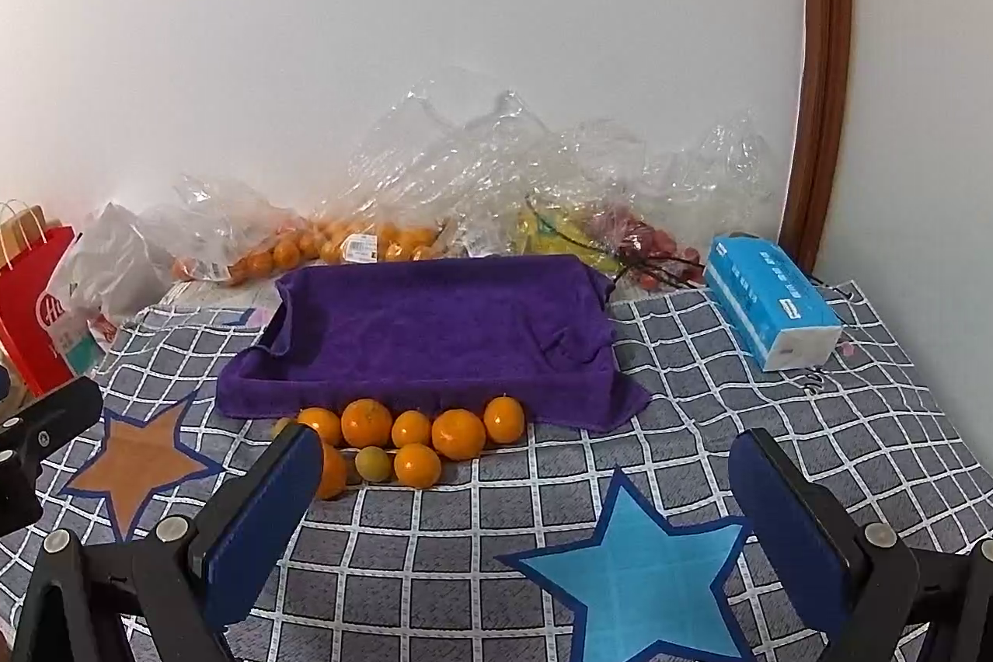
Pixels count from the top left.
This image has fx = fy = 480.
Query: Is a small leftward camera yaw a good way to centre the blue tissue pack?
(A) no
(B) yes
Result: (A)
Query: Explaining to a person looking back at the camera: is the blue star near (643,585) on their right or left relative to the orange near (458,434)?
(A) right
(B) left
Result: (B)
Query: Which should you avoid if you want the larger object, the orange near (458,434) or the blue tissue pack?
(A) the blue tissue pack
(B) the orange
Result: (B)
Query: To make space for a caption beside the orange near (458,434), away from the blue star, should the image be padded on the right or left edge?
(A) right
(B) left
Result: (B)
Query: Towing the blue star and the blue tissue pack away from the lens together, is the blue tissue pack the trailing one?
(A) yes
(B) no
Result: (B)
Query: If a camera's view just spans the orange near (458,434), would the blue tissue pack at that same distance fit inside it too?
(A) yes
(B) no
Result: (B)
